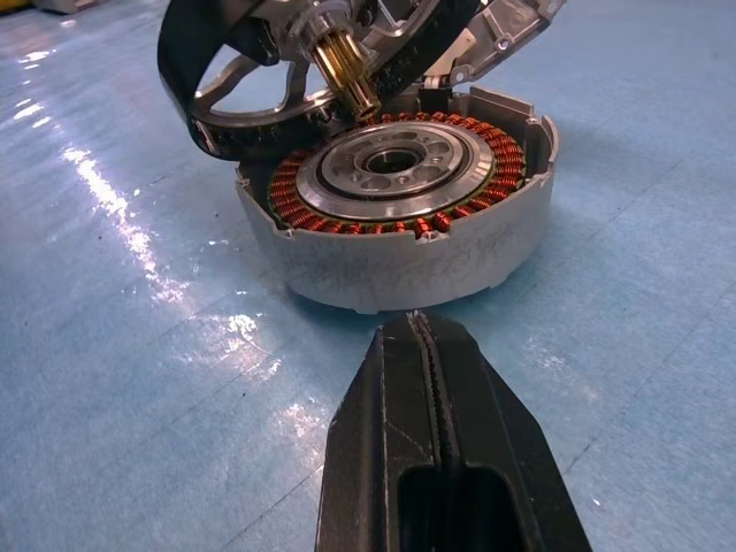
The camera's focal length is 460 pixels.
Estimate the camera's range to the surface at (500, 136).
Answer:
15.0 centimeters.
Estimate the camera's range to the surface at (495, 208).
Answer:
11.2 centimeters.
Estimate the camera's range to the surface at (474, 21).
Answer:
16.2 centimeters.
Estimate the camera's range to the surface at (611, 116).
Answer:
20.1 centimeters.
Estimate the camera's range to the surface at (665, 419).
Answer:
10.3 centimeters.
